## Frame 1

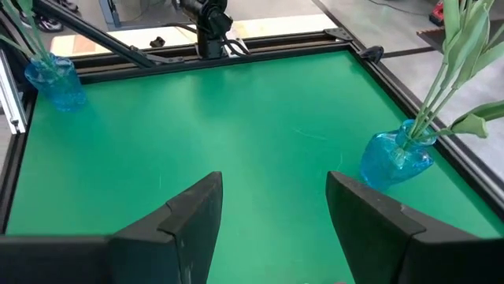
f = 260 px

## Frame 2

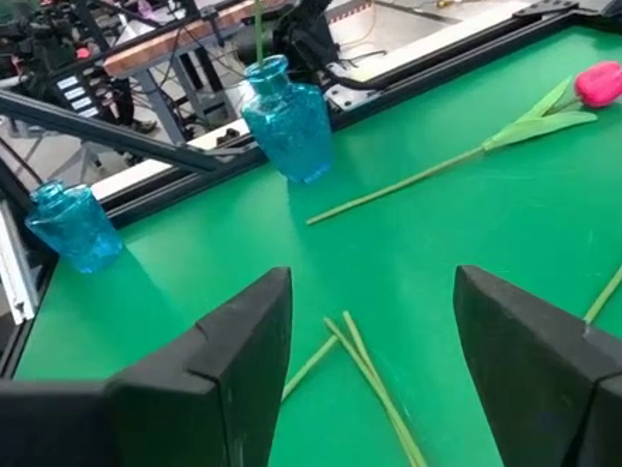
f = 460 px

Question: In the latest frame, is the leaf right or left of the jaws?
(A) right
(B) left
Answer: (A)

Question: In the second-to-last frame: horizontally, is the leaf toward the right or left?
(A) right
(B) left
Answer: (A)

